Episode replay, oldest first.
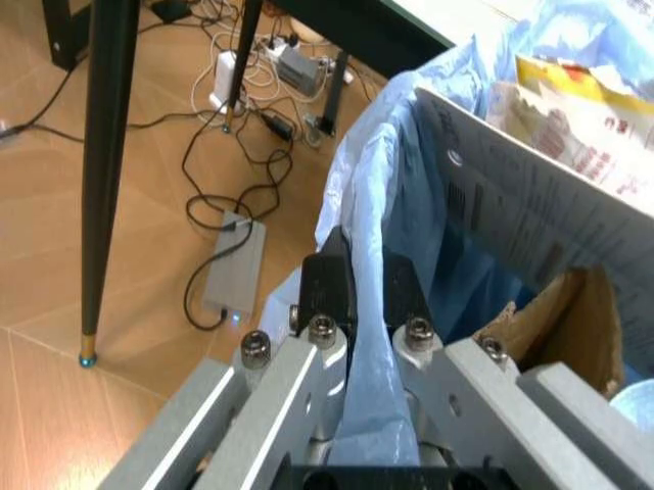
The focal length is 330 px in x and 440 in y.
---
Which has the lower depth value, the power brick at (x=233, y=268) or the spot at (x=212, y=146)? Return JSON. {"estimate": "power brick at (x=233, y=268)"}
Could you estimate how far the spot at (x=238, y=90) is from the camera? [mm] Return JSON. {"estimate_mm": 1129}
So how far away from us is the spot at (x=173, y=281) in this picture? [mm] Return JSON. {"estimate_mm": 875}
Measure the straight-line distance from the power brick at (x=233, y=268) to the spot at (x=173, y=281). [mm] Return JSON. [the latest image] {"estimate_mm": 157}
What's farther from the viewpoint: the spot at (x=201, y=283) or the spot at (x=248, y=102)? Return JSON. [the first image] {"estimate": "spot at (x=248, y=102)"}
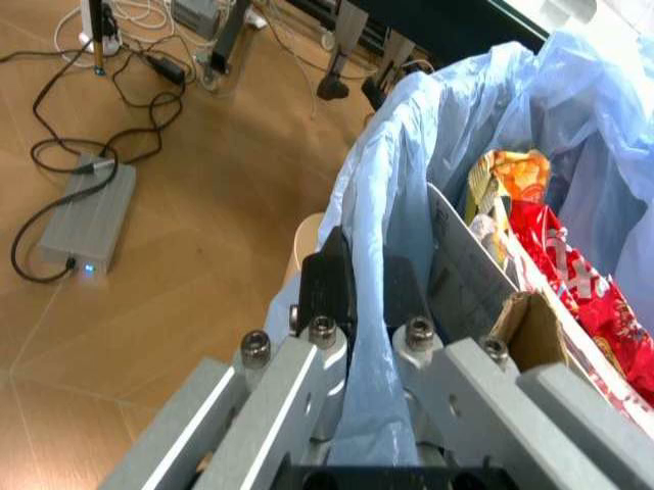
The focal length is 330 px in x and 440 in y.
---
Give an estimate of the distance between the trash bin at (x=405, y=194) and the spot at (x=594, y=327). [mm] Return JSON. {"estimate_mm": 88}
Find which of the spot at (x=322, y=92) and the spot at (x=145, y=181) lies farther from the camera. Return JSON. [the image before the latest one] {"estimate": "spot at (x=322, y=92)"}
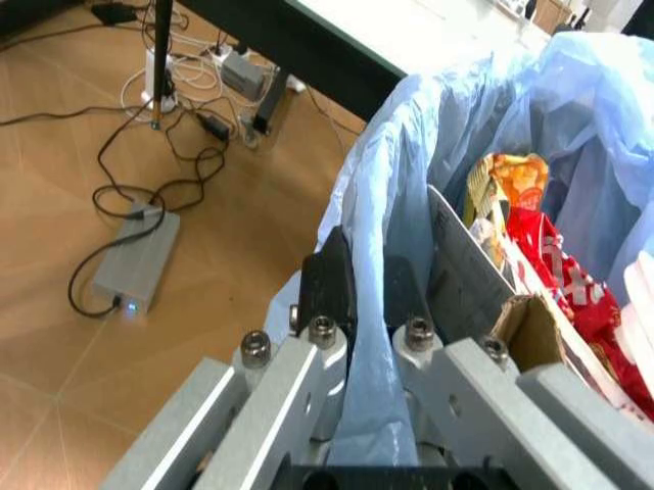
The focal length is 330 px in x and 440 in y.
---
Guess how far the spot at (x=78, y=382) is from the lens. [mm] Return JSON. {"estimate_mm": 715}
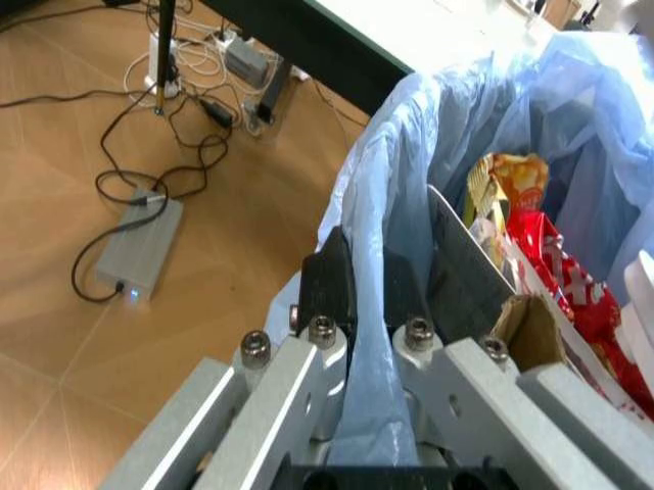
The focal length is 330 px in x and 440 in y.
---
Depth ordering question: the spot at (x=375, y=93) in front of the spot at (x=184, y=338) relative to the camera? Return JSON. {"estimate": true}
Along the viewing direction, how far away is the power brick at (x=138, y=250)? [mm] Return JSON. {"estimate_mm": 865}
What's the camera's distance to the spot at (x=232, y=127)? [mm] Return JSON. {"estimate_mm": 1334}
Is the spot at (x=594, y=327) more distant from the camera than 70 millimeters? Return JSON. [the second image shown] {"estimate": true}
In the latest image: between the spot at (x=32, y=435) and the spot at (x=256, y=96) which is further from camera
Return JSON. {"estimate": "spot at (x=256, y=96)"}
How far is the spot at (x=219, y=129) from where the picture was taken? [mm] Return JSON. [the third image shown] {"estimate_mm": 1321}
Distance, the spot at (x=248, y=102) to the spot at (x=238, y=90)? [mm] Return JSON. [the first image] {"estimate_mm": 240}
